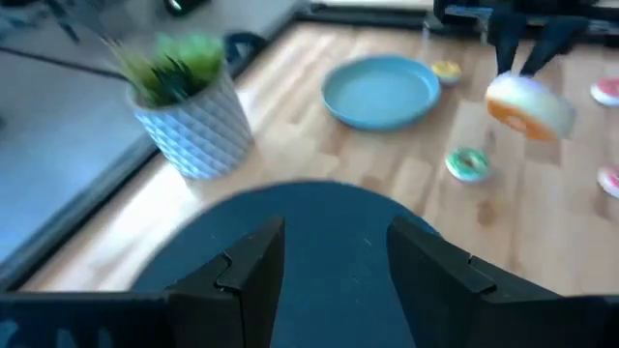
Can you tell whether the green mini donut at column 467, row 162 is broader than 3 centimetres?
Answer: yes
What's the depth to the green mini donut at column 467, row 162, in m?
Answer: about 0.40 metres
